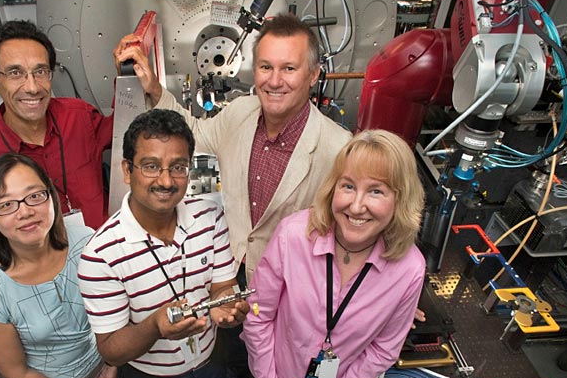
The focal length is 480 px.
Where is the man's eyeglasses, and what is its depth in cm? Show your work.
Pixel: (158, 170)
Edge pixels: (128, 162), (188, 172)
Span in pixels = √((188 - 128)² + (172 - 162)²) = 61 px
True span ≈ 13.1 cm
Depth = focal length · true span / span in pixels = 480 · 13.1 / 61 = 103.1 cm
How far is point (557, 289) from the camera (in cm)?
196.4
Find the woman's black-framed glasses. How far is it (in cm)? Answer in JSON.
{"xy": [17, 203], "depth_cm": 111.7}
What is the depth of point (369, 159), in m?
1.05
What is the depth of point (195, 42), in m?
1.97
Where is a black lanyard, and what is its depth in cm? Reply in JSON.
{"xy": [61, 150], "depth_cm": 146.5}
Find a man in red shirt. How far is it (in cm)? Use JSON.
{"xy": [30, 137], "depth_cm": 143.8}
